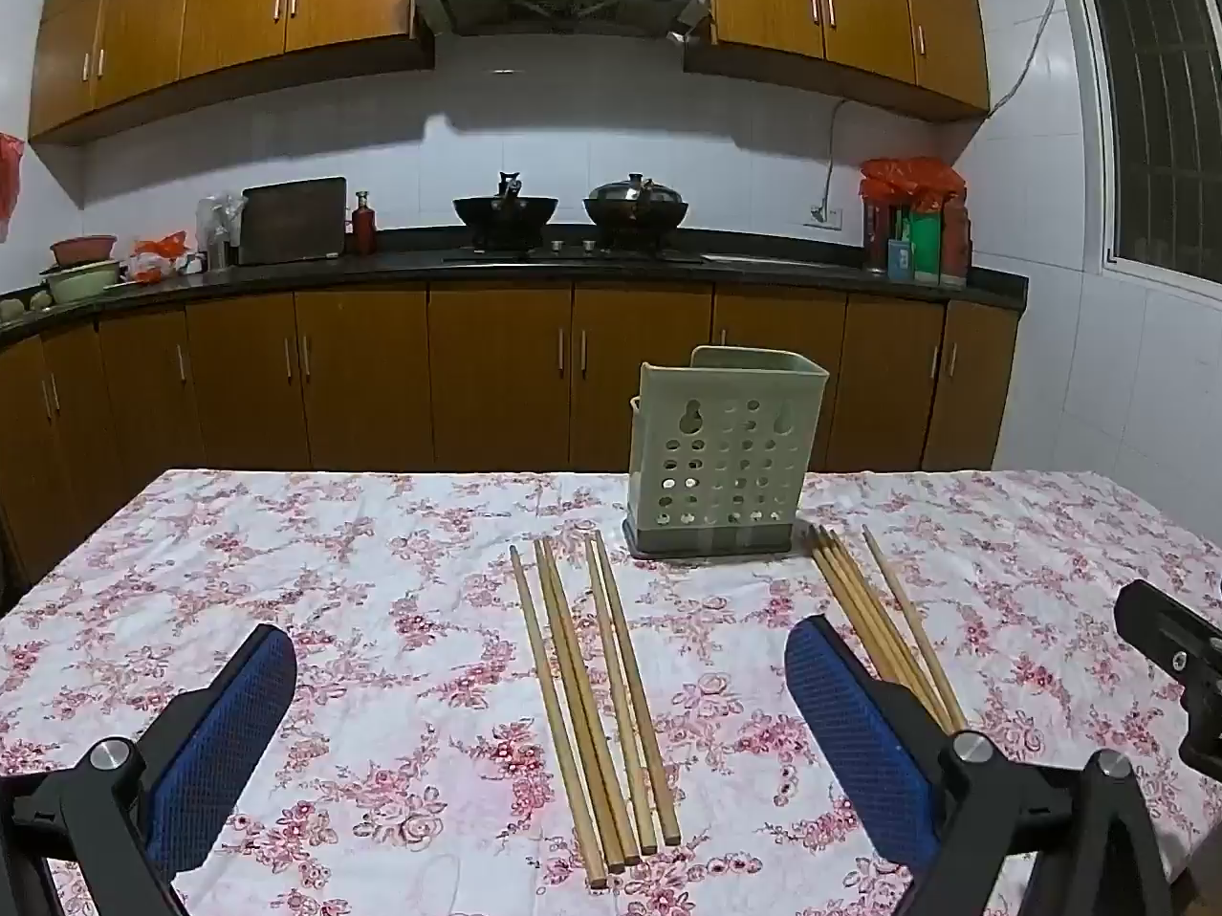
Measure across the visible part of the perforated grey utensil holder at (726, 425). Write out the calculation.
Real span ≈ 15.8 cm
Opposite edges: (719, 555), (733, 347)
Span in the image = √((733 - 719)² + (555 - 347)²) = 208 px
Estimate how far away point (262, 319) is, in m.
1.514
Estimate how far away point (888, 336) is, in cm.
154.2
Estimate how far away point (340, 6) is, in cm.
134.7
